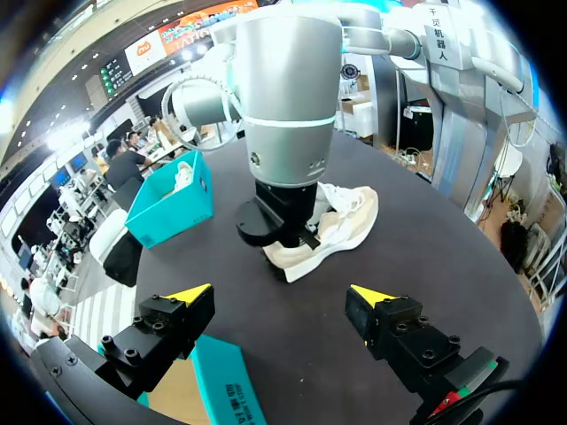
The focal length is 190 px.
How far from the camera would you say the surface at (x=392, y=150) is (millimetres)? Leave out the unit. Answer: 1903
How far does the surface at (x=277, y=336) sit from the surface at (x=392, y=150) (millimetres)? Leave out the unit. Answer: 2352
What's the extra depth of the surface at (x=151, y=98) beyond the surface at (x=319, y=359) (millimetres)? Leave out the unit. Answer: 4029
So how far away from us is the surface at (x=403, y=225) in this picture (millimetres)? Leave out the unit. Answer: 379
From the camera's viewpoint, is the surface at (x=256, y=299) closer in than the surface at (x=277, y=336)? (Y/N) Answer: N
